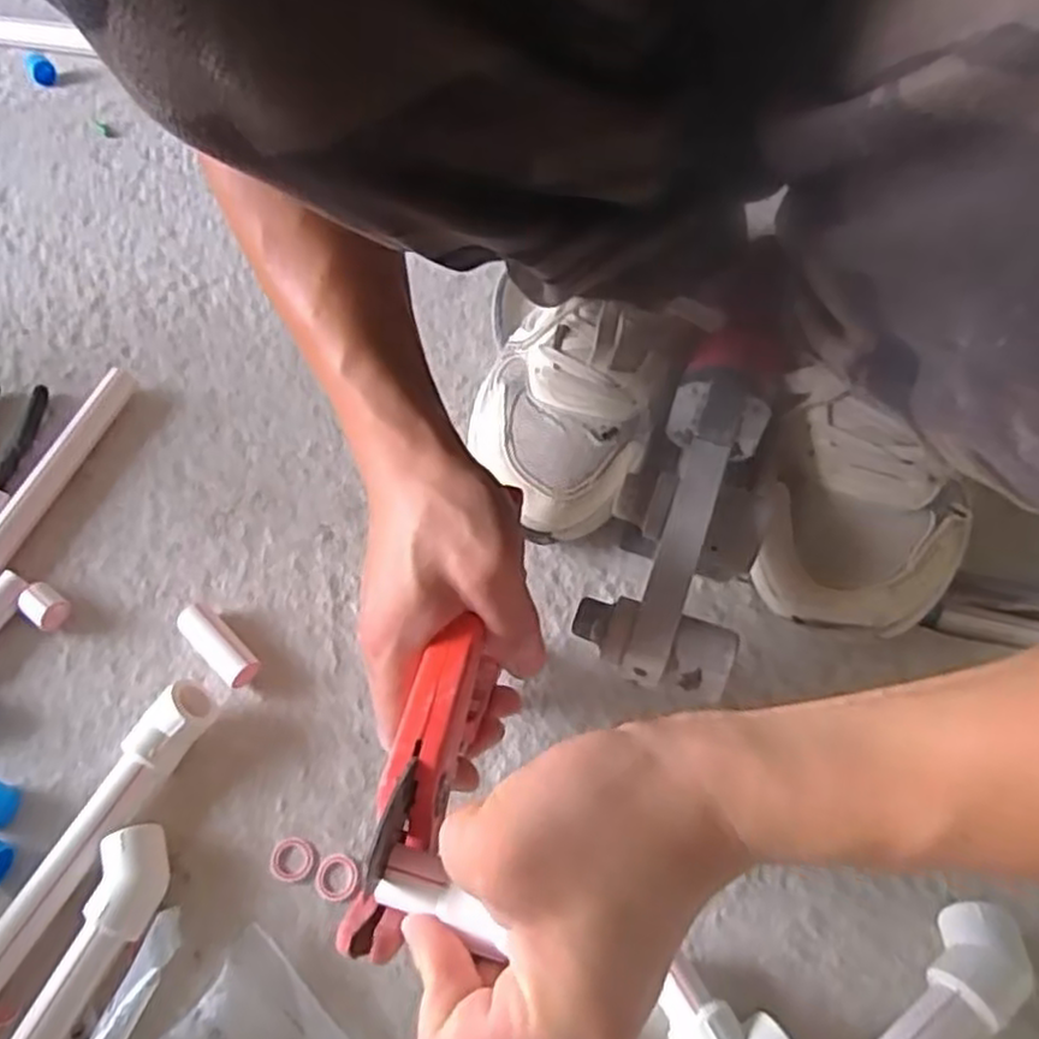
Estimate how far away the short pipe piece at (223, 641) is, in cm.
45.8
